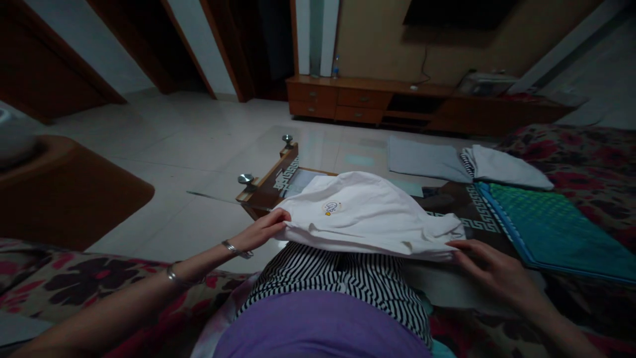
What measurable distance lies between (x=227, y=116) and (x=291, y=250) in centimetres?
241.2

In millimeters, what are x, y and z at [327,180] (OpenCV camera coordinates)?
(22, -17, 476)

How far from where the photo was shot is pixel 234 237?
0.273 m

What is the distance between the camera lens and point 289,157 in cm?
82.0

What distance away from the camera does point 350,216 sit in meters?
0.410

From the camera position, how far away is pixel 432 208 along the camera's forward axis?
797mm

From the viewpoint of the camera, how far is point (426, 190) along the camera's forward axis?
806 millimetres

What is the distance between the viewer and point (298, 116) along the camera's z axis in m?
1.799

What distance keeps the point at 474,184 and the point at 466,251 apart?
0.483 metres

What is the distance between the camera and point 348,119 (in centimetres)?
169.6

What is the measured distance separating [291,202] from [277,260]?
193mm

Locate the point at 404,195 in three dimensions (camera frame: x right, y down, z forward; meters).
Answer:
(0.250, 0.043, 0.464)

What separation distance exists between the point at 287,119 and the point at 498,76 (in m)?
2.017

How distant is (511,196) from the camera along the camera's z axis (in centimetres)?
51.9

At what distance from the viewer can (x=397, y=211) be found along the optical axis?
42.6cm

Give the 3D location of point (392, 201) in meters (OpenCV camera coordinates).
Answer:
(0.204, 0.066, 0.438)

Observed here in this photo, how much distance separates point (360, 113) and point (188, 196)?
5.939ft

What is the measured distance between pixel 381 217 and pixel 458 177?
423mm
